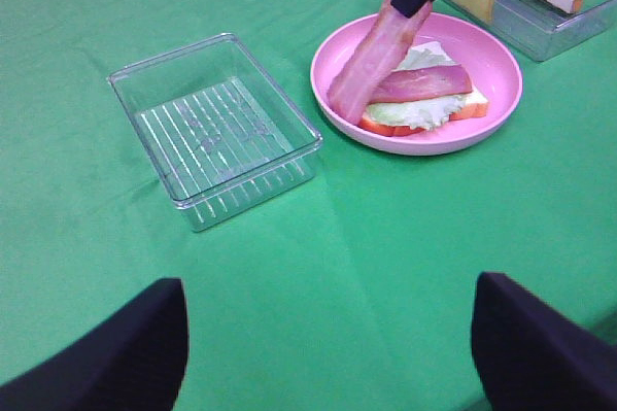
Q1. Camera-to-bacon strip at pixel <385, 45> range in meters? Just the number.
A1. 0.452

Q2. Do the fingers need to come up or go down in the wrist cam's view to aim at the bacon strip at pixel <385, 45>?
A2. up

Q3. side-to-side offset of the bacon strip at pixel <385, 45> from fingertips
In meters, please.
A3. right: 0.057

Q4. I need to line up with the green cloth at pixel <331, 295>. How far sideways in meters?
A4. right: 0.006

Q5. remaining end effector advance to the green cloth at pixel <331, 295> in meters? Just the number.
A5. 0.233

